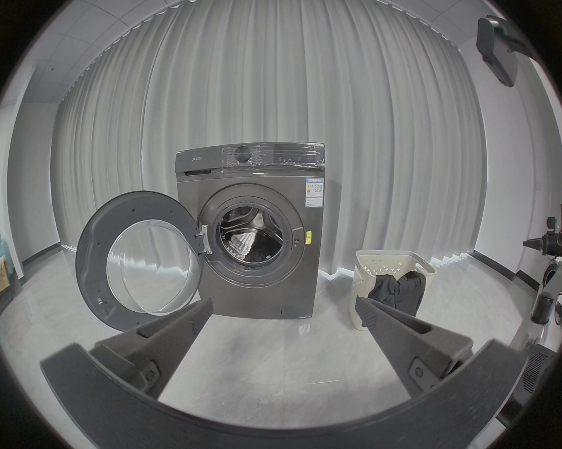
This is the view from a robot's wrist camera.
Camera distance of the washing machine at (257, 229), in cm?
88.7
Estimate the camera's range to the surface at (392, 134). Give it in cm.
81.1
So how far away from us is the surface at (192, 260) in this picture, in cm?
46.7
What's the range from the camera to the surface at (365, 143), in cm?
85.9
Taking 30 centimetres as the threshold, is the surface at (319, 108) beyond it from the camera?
Yes.
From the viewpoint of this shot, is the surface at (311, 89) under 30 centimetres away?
No.
